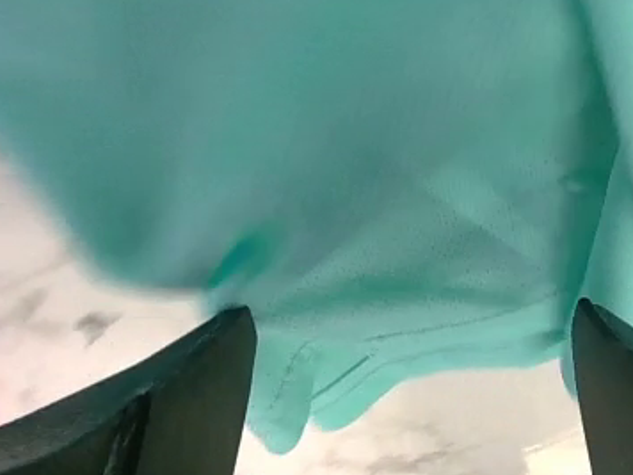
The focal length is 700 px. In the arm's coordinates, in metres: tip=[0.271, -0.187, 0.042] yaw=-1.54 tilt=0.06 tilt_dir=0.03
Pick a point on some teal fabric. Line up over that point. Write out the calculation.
Teal fabric: at (404, 79)
Spot straight below the gripper: (410, 224)
Offset right in the image ≈ 0.000 m
Offset up in the image ≈ 0.042 m
Image right, in the arm's axes = (cos(yaw), sin(yaw)) = (cos(-1.54), sin(-1.54)) = (0.031, -1.000)
Image up, in the arm's axes = (-sin(yaw), cos(yaw)) = (1.000, 0.031)
Move = offset right * image right + offset up * image up = 0.000 * (0.031, -1.000) + 0.042 * (1.000, 0.031) = (0.042, 0.001) m
Goal = tip + move = (0.271, -0.187) + (0.042, 0.001) = (0.313, -0.186) m
Distance to move = sqrt(0.042^2 + 0.001^2) = 0.042 m
Lined up before moving (within 0.02 m)? 0.042 >= 0.02, so no
